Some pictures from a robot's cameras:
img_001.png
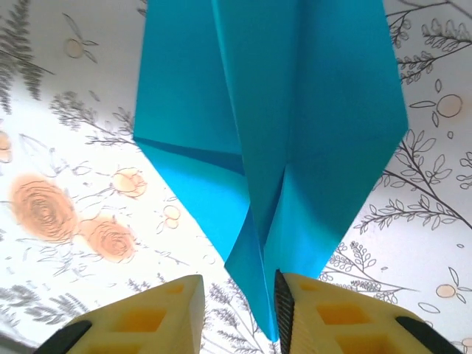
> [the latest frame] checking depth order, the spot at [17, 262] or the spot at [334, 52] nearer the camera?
spot at [334, 52]
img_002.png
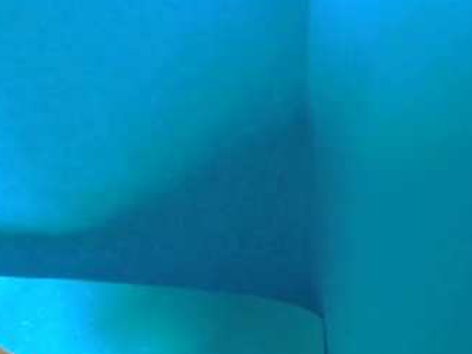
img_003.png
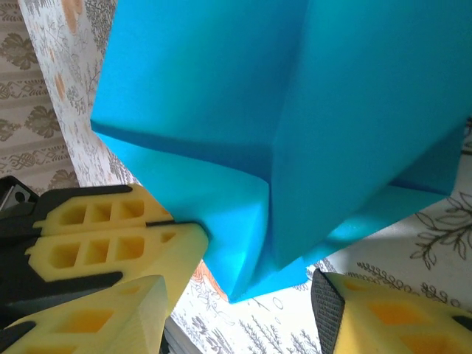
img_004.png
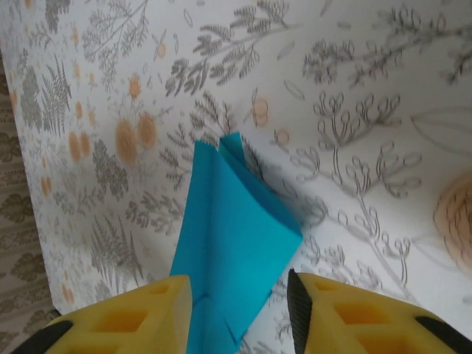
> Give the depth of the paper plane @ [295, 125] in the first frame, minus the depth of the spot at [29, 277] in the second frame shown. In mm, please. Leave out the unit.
39
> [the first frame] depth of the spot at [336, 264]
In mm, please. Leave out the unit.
144
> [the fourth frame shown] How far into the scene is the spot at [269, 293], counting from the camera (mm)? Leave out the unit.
161
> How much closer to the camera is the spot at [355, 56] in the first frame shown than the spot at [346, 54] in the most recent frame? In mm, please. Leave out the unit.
22
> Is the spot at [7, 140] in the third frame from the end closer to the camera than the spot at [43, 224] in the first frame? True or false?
true
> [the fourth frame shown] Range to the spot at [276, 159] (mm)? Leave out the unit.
148
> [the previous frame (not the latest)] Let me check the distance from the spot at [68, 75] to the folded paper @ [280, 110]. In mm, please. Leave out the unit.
373
